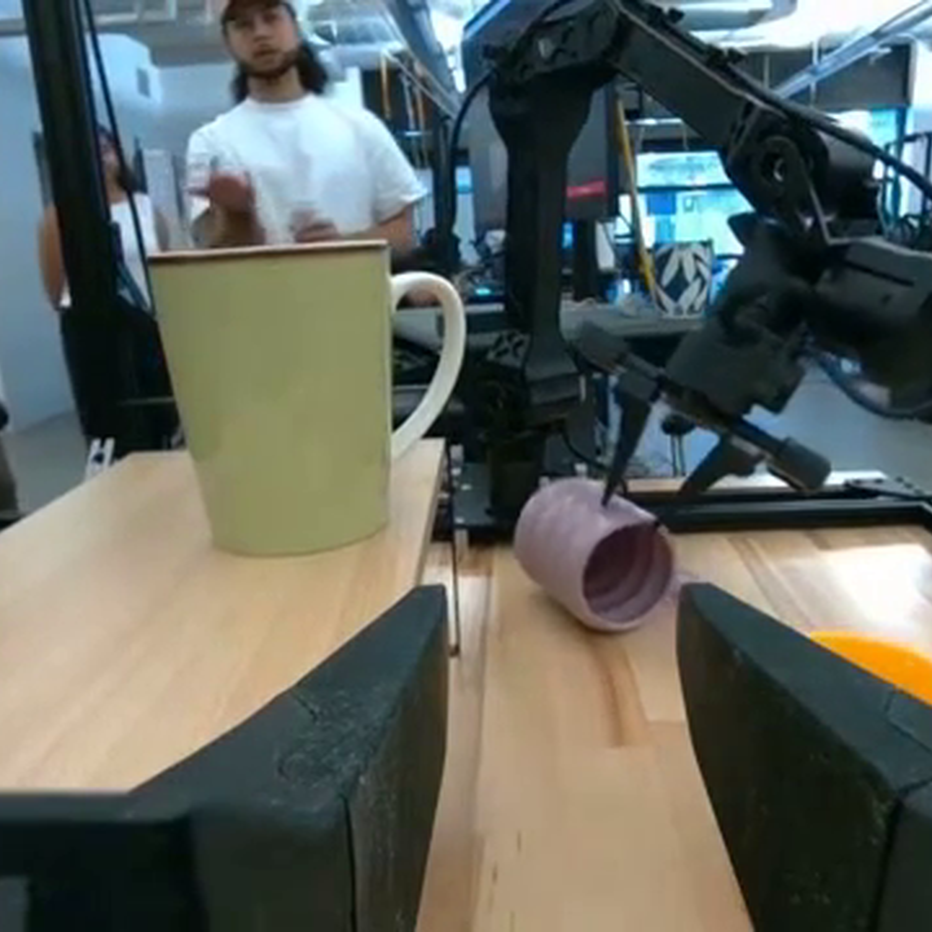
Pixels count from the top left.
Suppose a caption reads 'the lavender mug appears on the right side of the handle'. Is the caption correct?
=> Yes.
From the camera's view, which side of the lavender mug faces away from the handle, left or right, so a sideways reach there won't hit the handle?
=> Right.
